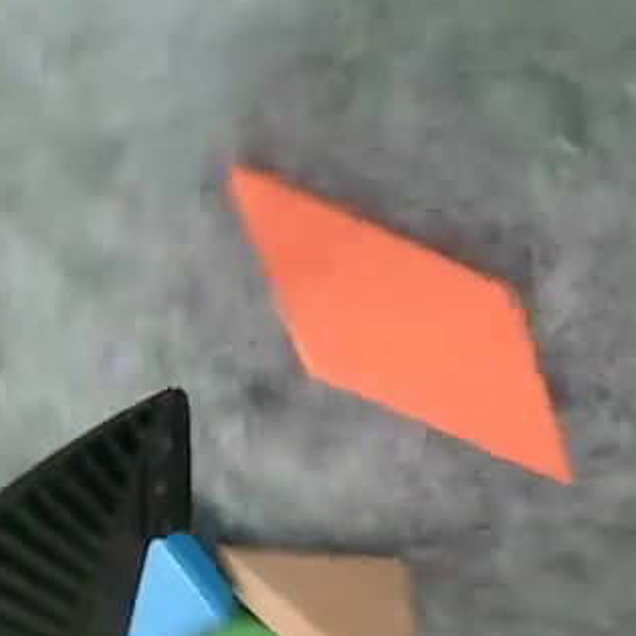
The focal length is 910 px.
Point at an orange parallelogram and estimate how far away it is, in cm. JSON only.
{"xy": [404, 322], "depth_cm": 15.1}
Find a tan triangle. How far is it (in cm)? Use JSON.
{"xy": [344, 620], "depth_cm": 15.8}
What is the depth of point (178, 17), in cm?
14.0
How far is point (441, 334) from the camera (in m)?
0.151
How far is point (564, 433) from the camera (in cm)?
16.1
